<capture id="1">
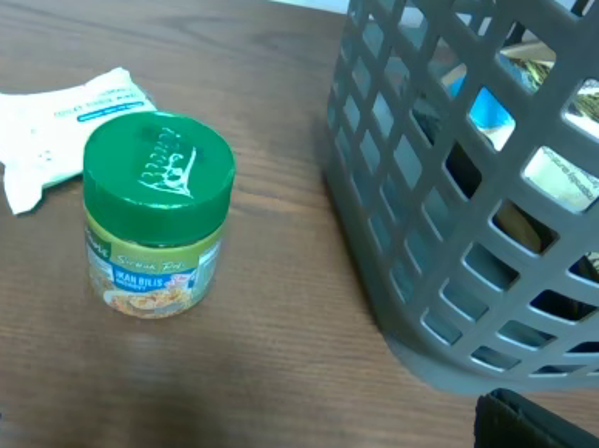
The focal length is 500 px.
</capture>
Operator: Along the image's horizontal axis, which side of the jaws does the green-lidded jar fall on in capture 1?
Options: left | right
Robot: left
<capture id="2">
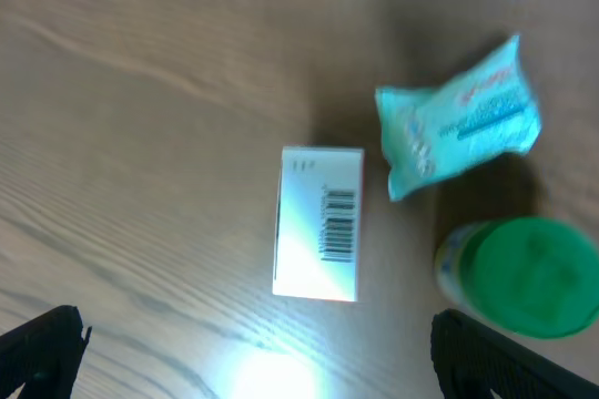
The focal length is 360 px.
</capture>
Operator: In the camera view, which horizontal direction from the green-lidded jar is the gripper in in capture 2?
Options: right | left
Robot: left
